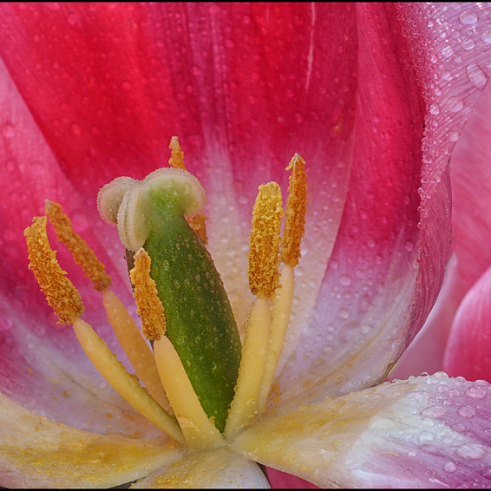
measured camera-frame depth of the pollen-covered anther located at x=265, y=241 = 14.3 cm
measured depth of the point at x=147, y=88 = 16.8 cm
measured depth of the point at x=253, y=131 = 16.8 cm
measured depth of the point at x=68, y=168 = 16.6 cm
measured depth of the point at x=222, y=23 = 16.9 cm
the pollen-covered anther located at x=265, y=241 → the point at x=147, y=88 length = 3.5 cm
